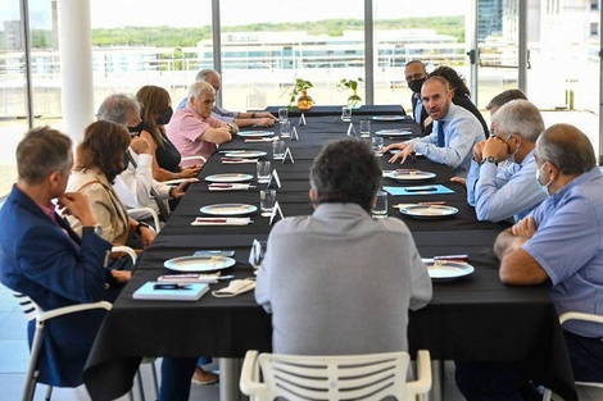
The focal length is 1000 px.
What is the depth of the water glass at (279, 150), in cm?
641.4
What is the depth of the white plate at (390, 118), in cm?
914.1
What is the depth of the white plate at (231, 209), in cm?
451.6
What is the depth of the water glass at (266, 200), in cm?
436.7
